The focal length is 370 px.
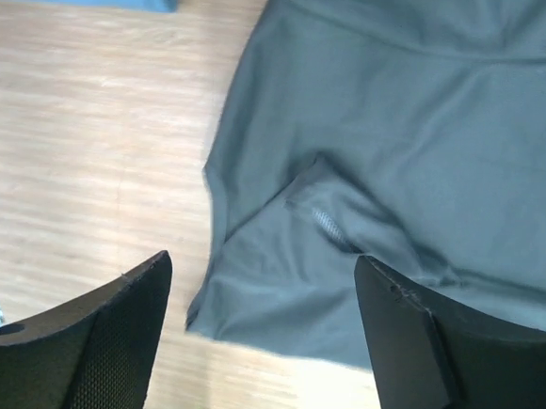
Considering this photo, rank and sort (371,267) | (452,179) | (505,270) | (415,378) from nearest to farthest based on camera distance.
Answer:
(415,378) → (371,267) → (452,179) → (505,270)

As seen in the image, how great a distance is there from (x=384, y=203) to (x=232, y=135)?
122 millimetres

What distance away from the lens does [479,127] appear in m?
0.234

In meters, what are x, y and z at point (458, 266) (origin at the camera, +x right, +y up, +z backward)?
(0.142, -0.048, -0.279)

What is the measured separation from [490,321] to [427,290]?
0.023m

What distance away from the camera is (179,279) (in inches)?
13.67

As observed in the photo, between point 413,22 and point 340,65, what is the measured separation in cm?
4.8

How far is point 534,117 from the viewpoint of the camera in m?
0.225

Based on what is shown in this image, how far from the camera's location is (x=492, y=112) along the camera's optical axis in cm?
22.9

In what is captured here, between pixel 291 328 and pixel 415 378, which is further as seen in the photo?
pixel 291 328

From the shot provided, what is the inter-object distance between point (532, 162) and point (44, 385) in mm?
276

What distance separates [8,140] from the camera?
317mm

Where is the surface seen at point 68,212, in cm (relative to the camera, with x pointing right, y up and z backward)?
(-18.9, -0.7, -33.9)

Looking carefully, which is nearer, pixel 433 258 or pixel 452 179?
pixel 452 179

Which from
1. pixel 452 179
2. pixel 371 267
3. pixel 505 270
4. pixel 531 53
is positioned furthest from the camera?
pixel 505 270

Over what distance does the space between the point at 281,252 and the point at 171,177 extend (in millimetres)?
108

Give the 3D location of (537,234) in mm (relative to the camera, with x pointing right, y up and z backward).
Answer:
(186, -21, -255)

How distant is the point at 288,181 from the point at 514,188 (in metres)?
0.154

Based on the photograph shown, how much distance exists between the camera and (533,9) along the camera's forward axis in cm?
20.2

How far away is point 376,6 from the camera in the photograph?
0.218 metres

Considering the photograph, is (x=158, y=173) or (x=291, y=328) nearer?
(x=158, y=173)

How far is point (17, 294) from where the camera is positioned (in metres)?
0.409

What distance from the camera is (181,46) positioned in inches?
9.93
